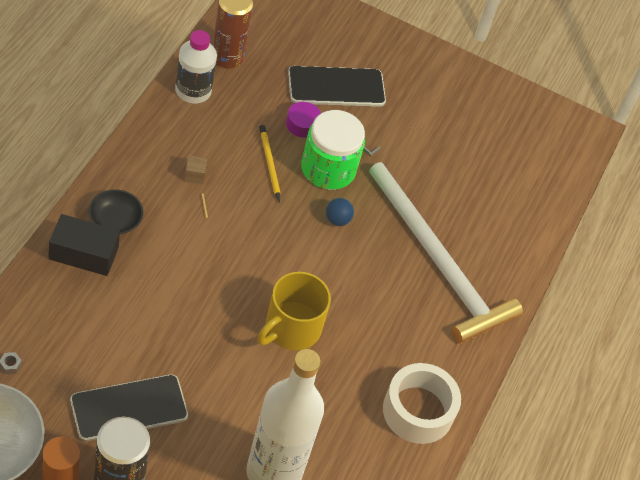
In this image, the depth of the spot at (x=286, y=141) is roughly 2.31 m.
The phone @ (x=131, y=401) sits 2.00 m from the camera.
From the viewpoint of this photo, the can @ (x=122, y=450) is 1.83 m away.
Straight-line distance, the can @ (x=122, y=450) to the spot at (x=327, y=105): 0.76 m.
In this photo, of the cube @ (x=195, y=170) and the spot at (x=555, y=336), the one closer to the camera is the cube @ (x=195, y=170).
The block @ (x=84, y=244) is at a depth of 2.09 m.
